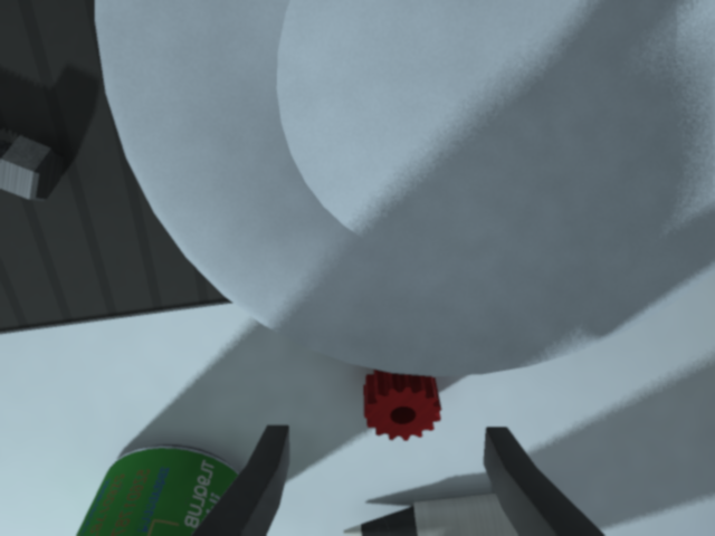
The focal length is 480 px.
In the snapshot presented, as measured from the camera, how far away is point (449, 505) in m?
0.225

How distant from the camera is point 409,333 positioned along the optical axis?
0.535 ft

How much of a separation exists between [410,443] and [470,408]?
0.108 feet

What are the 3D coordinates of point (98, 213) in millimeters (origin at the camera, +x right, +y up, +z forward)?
(-83, 17, 154)

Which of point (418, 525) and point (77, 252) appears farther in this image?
point (418, 525)

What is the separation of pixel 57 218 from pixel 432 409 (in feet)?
0.475

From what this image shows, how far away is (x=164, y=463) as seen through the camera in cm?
19.9

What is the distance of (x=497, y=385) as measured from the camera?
19.4 centimetres

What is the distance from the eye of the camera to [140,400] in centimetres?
19.7

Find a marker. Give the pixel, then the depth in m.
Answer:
[441,519], 0.220 m

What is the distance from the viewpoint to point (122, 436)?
20.8 cm

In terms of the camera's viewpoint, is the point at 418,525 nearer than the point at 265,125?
No

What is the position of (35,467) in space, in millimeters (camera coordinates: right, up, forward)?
(-147, -91, 219)

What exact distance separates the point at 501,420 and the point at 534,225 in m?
0.096

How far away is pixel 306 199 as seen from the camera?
145 mm

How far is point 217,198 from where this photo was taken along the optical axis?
13.7 cm

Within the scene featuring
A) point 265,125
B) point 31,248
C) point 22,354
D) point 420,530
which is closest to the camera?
point 265,125

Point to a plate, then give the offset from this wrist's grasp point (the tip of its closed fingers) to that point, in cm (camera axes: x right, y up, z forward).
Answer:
(426, 165), offset (1.1, 8.7, -1.4)

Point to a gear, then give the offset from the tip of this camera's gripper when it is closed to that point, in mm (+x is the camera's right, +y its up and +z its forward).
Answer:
[400, 393], offset (6, 12, 20)
